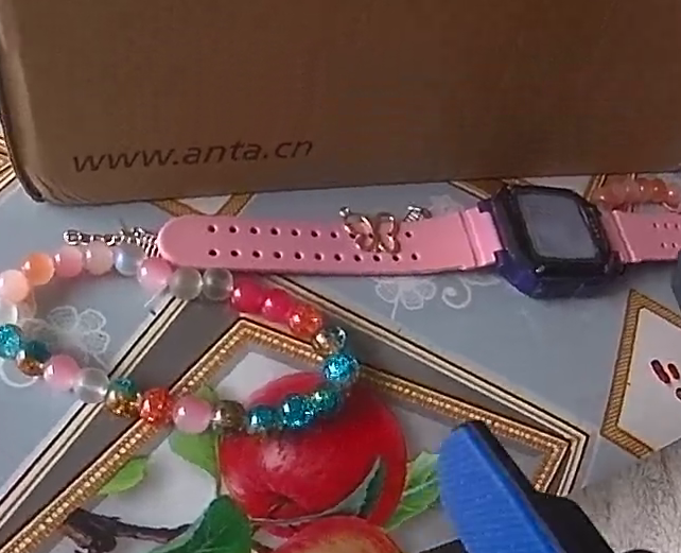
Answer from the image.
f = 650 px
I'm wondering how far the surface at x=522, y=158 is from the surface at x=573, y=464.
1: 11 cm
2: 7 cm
1
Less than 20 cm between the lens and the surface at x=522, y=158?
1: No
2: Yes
1
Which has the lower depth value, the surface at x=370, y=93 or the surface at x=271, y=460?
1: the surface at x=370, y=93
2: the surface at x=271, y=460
2
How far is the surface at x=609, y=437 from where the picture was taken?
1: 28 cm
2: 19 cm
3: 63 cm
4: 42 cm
2
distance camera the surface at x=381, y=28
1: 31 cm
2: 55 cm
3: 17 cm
3
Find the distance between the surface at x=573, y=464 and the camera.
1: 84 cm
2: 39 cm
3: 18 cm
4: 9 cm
3
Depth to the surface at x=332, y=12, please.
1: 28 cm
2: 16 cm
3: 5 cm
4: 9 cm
2
